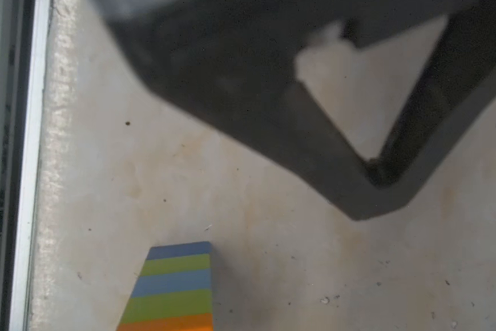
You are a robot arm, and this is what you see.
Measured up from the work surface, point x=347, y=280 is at 0 centimeters.
